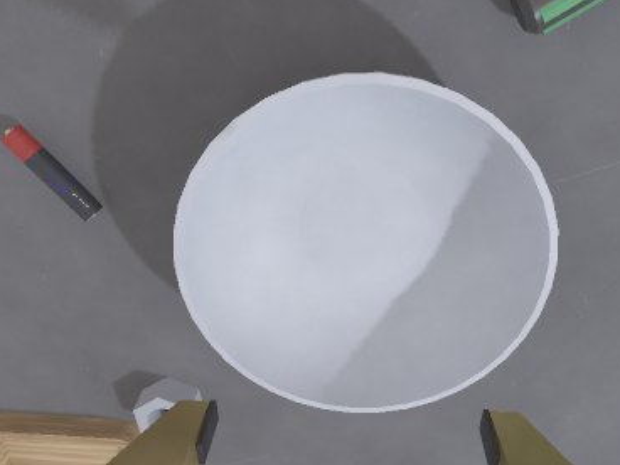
Question: What's the left-right separation from the fingertips to the nut?
Answer: 4.0 in to the left

Question: Check whether the tray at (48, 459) lies right of the TCP.
Answer: no

Question: Are your fingers closer to the bowl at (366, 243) or the battery?
Answer: the bowl

Question: What is the lateral distance, with direction, from the gripper tips to the surface at (17, 233)?
Answer: 6.2 in to the left

Question: how far left or right do the fingers have to go to be in line with the surface at (548, 418)
Answer: 4.4 in to the right

Question: Suppose you drive the end effector forward by 3 in. Would you still come up short of the tray?
Answer: yes

